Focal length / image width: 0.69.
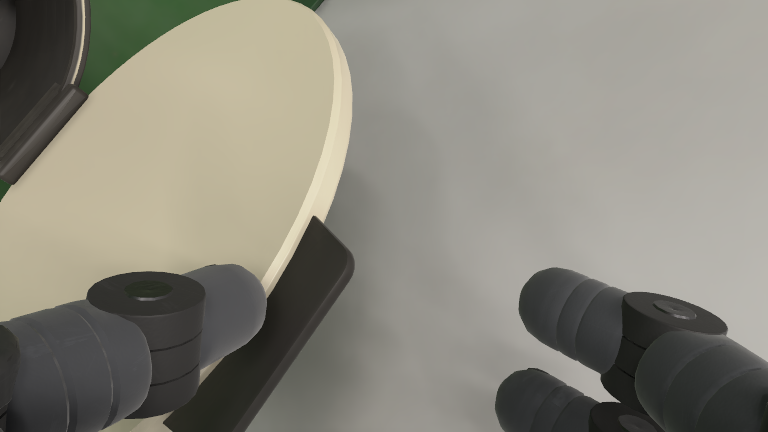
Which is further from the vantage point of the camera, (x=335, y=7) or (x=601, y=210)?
(x=335, y=7)

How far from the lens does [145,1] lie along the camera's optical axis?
65.4cm

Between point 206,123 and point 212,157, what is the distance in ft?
0.084

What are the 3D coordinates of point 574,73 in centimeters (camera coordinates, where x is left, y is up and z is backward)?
(-13.4, 10.0, -37.7)

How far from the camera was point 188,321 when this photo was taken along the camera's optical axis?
11.5 cm

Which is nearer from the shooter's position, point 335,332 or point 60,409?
point 60,409

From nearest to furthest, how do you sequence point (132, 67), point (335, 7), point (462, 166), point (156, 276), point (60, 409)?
1. point (60, 409)
2. point (156, 276)
3. point (132, 67)
4. point (462, 166)
5. point (335, 7)

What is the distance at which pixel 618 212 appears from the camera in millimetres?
298

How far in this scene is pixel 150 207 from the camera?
8.70 inches

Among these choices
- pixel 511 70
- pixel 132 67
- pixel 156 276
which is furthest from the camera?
pixel 511 70

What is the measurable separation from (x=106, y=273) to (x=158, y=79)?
0.400 feet

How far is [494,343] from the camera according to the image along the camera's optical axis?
29.5cm

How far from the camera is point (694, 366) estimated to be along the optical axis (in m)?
0.100

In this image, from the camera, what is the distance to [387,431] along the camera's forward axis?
0.300m

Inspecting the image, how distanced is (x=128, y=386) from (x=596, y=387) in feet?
0.715

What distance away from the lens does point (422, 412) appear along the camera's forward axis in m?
0.295

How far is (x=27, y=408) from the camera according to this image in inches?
3.44

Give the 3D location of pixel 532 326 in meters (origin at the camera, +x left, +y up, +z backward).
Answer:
(-0.038, -0.028, -0.135)

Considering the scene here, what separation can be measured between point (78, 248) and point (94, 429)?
0.158m

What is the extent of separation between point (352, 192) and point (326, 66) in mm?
234

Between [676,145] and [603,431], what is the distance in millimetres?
231

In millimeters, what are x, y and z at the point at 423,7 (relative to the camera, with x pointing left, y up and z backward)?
(-40, 212, -544)
